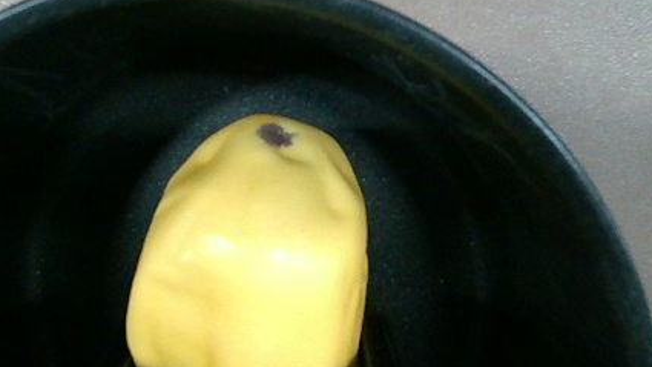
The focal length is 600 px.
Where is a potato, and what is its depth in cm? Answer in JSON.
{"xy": [250, 295], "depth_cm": 11.8}
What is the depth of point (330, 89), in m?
0.184
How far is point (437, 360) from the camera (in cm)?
18.8
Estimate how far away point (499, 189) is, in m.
0.159
